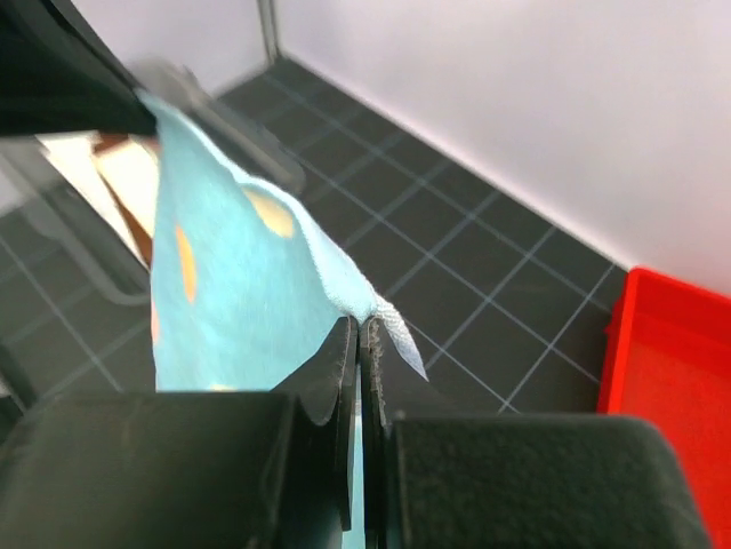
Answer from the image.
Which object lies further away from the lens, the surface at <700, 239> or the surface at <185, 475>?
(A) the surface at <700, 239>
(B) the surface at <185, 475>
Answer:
(A) the surface at <700, 239>
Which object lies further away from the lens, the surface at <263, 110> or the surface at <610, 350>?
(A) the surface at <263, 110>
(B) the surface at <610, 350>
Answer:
(A) the surface at <263, 110>
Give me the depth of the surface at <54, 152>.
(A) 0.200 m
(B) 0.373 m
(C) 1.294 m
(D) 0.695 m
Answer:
(D) 0.695 m
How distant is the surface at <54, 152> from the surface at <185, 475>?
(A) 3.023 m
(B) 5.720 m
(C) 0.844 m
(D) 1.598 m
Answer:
(C) 0.844 m
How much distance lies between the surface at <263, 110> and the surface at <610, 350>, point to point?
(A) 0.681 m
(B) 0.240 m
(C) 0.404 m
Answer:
(A) 0.681 m
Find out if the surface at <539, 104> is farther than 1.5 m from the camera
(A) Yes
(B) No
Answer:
(B) No
